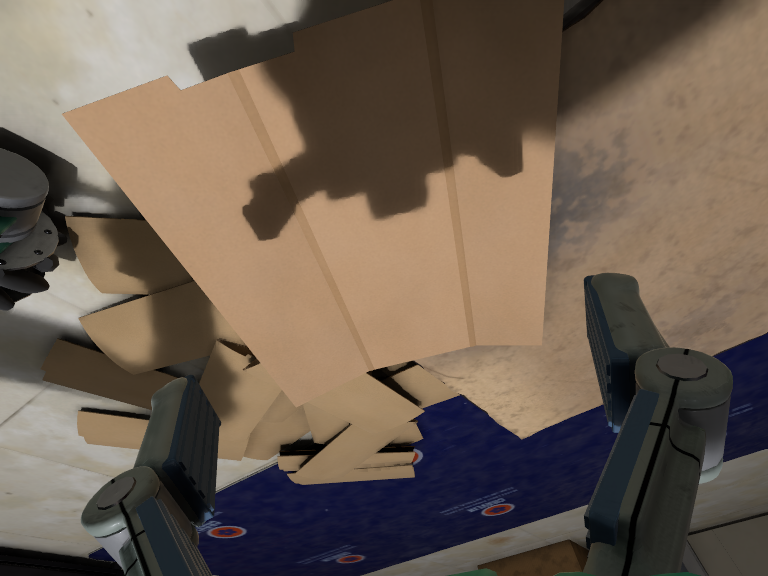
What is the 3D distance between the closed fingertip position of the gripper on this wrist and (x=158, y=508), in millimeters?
71

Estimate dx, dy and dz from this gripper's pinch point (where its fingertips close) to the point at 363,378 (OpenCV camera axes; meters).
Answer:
(-0.027, 0.092, 0.350)

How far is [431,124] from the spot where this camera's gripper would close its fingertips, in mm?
136

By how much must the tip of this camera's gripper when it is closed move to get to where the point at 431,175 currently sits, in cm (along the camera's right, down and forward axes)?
(2.7, -8.9, 9.6)

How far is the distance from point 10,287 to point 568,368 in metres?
0.507

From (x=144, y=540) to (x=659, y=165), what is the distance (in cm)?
29.8

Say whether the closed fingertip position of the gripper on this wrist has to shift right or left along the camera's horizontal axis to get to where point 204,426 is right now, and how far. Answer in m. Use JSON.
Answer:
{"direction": "left", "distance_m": 0.058}

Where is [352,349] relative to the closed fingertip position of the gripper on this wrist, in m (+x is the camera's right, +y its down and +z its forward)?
(-0.028, 0.030, 0.192)

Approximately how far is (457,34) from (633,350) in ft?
0.527

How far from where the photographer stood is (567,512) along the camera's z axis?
121.3cm

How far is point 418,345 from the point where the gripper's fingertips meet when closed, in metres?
0.204

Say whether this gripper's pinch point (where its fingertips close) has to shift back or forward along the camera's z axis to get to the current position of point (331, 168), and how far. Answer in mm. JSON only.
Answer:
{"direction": "forward", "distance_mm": 87}

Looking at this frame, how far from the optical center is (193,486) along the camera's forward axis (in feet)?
0.308

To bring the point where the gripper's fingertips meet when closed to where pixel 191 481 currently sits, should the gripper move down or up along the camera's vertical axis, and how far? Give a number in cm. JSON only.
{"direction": "down", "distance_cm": 2.6}

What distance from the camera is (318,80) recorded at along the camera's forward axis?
0.182 meters

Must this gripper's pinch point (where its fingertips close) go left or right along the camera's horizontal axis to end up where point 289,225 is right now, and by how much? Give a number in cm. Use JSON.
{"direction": "left", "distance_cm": 6.0}

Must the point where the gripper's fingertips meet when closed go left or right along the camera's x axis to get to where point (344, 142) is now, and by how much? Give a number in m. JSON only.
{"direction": "left", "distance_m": 0.023}

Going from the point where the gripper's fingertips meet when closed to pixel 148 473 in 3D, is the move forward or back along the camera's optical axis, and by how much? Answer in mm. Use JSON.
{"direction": "back", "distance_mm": 39}

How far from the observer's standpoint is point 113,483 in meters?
0.086

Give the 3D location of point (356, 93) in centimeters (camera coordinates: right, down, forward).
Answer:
(-1.4, -9.7, 18.8)
